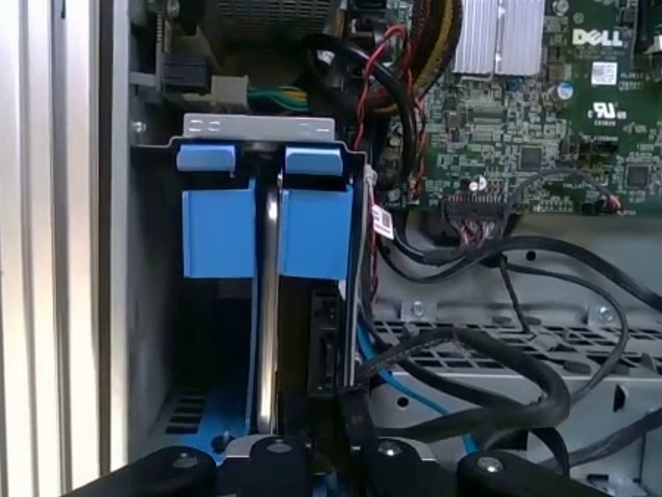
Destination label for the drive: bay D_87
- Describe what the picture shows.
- The inside of a Dell computer is shown, with blue plastic parts in a metal bay, black cables, a circuit board, and gripper jaws at the bottom edge.
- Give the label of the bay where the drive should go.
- The drive should go in bay D_87.
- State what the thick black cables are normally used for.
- Carrying power or data
- What is the distance between the camera and the black connector at (325, 346)? Reply in plain English.
- 7.3 inches from the camera.
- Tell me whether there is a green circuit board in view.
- Yes, there is.
